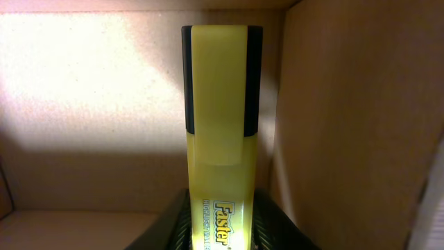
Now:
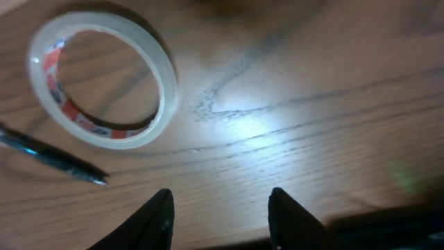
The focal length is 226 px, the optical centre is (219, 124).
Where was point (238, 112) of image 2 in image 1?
out of view
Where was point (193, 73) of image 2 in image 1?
out of view
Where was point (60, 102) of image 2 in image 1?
out of view
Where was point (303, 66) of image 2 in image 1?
out of view
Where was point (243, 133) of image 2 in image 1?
out of view
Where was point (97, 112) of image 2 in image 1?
out of view
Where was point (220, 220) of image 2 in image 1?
out of view
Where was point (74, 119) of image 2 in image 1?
out of view
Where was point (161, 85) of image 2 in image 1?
out of view
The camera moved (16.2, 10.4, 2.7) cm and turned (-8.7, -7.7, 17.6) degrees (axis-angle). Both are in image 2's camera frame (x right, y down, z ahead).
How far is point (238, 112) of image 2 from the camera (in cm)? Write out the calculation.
In image 1: out of view, so can't triangulate
Depth by eye ≈ 16.4 cm
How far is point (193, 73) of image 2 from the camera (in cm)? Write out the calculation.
In image 1: out of view, so can't triangulate
Depth by eye ≈ 15.2 cm
